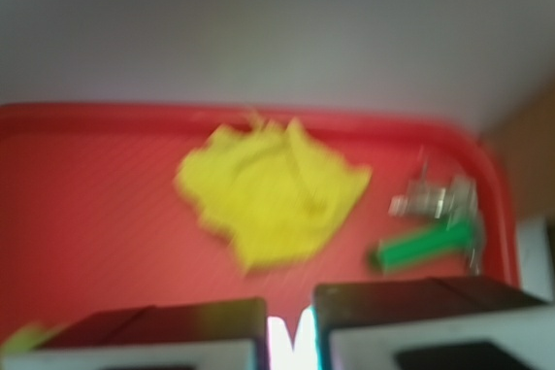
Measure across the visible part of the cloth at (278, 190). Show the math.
Actual size ≈ 12.4 cm
Edge pixels: (217, 129), (328, 240)
Size in the image = √((328 - 217)² + (240 - 129)²) = 157 px
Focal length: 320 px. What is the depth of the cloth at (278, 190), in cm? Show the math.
Depth = focal length × actual size / size in the image = 320 × 12.4 / 157 = 25.3 cm
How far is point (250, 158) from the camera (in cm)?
24.7
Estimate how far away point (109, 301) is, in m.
0.23
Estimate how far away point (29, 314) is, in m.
0.22
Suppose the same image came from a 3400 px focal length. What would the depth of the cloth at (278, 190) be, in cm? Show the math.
Depth = focal length × actual size / size in the image = 3400 × 12.4 / 157 = 268.5 cm
